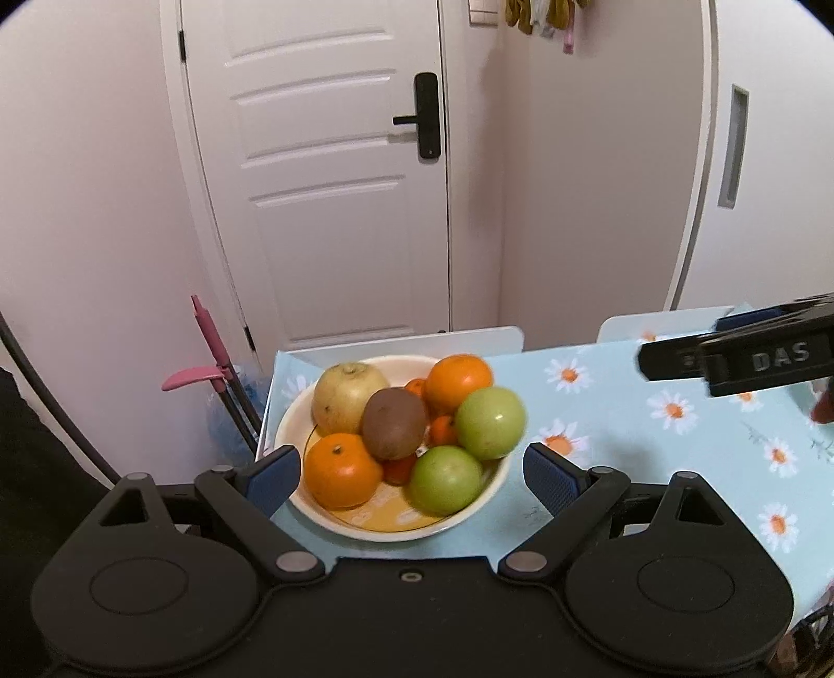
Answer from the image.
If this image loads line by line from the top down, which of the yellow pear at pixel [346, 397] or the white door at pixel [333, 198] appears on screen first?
The white door.
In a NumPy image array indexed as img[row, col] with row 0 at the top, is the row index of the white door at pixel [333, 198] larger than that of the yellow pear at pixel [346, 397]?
No.
